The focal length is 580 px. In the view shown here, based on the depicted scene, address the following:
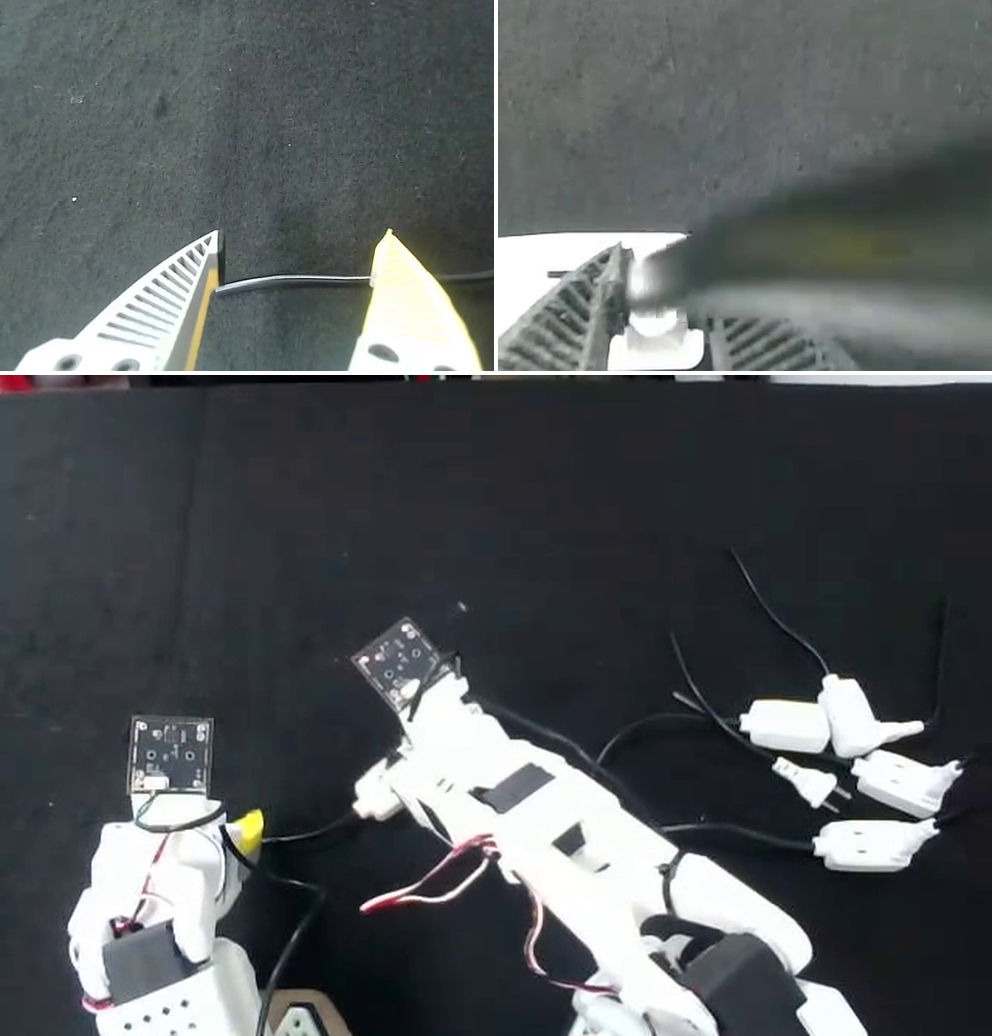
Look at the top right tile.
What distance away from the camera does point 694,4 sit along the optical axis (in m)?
0.152

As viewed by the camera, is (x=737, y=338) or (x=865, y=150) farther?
(x=865, y=150)

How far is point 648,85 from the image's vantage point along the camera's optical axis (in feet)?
0.485

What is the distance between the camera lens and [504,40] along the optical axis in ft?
0.477

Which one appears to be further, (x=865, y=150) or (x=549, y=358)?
(x=865, y=150)

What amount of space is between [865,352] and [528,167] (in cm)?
9.5

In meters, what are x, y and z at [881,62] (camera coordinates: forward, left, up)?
(0.155, -0.035, 0.032)

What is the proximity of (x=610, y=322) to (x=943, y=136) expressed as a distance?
0.317 ft

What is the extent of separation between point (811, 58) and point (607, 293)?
81mm

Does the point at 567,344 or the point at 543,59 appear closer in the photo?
the point at 567,344

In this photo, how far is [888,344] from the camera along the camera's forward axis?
0.145m

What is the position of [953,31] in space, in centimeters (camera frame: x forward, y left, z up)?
(15.8, -5.4, 4.0)

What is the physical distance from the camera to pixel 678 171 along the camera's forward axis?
146 millimetres

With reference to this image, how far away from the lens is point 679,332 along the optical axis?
123 millimetres

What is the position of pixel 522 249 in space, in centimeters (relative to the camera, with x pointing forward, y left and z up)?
(13.3, 5.2, -1.5)

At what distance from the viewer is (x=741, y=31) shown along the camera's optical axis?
15.2 centimetres

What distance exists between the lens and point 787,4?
0.154m

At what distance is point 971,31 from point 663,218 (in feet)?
0.309

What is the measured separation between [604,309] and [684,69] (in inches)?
2.70

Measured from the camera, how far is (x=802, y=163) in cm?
14.9
